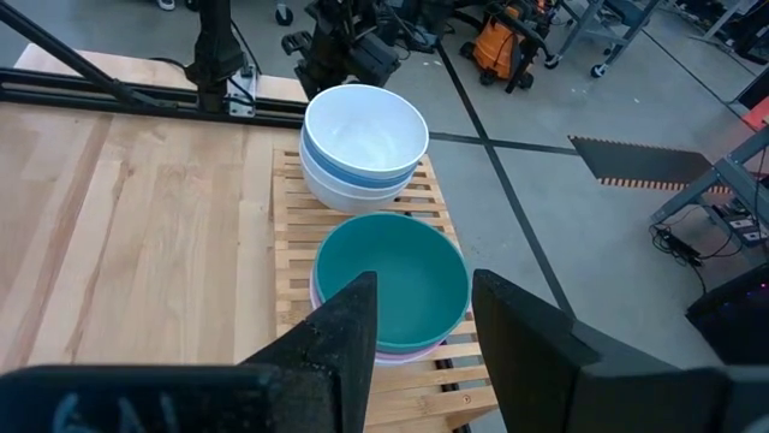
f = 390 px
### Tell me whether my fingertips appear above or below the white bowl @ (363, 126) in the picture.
Below.

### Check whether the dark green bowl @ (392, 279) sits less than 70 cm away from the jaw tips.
Yes.

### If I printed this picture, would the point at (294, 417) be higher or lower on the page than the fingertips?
Lower.

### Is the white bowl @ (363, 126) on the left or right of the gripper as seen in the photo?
Left.

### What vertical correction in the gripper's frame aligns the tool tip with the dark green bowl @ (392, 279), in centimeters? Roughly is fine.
15 cm down.

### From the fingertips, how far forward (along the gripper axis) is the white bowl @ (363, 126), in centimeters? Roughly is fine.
44 cm.

